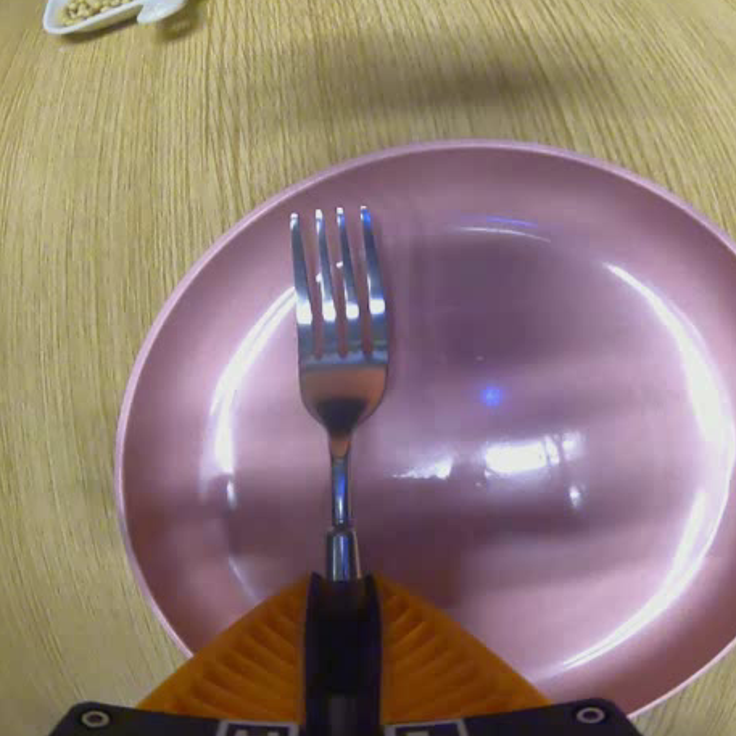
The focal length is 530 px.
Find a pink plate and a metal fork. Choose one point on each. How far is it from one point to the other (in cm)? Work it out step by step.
Pink plate: at (585, 445), depth ≈ 14.4 cm
Metal fork: at (342, 353), depth ≈ 14.4 cm
Difference across the image ≈ 7.8 cm
Depth difference = 14.4 - 14.4 = 0.0 cm
Total distance = sqrt(difference across the image^2 + depth difference^2) = sqrt(7.8^2 + 0.0^2) = 7.8 cm
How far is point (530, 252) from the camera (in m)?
0.14
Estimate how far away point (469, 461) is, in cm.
15.0
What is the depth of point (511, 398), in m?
0.15
